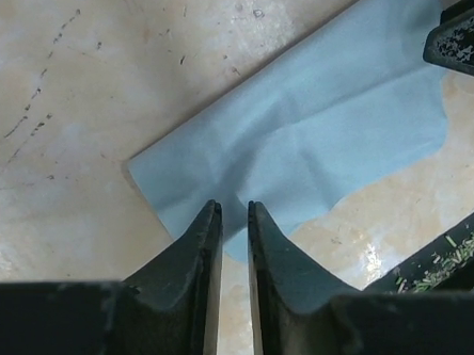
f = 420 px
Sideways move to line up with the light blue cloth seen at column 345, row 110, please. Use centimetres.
Right by 4.4 cm
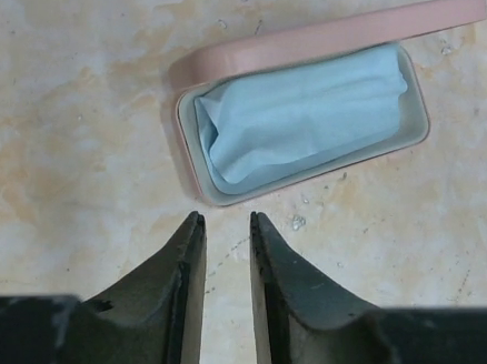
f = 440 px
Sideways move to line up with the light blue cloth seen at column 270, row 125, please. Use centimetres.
Right by 2.5 cm
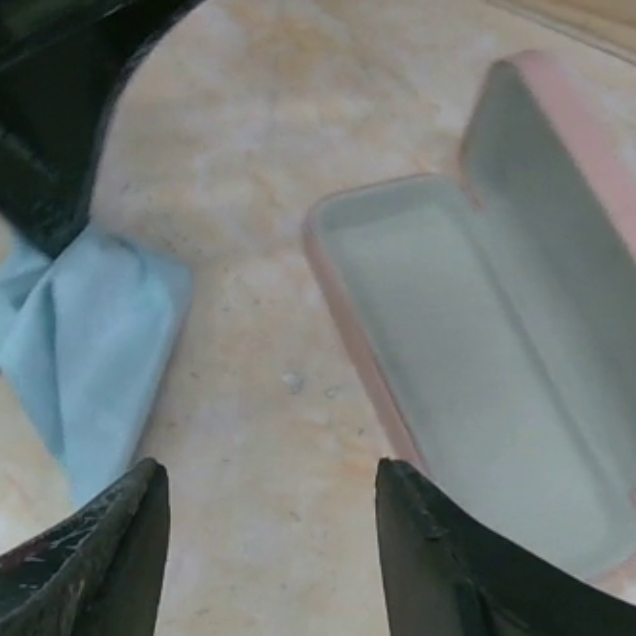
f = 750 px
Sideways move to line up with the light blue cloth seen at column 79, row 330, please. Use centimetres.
Left by 6.5 cm
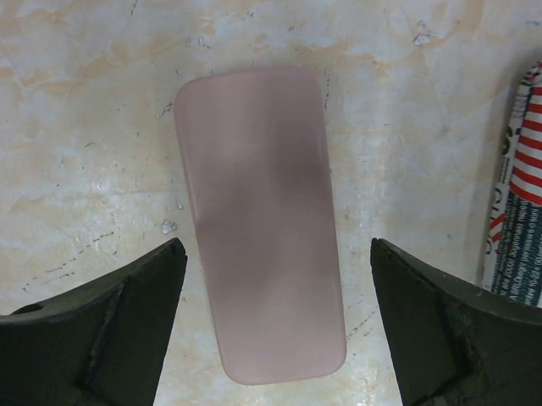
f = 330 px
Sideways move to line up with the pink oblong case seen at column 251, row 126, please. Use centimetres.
Left by 1.2 cm
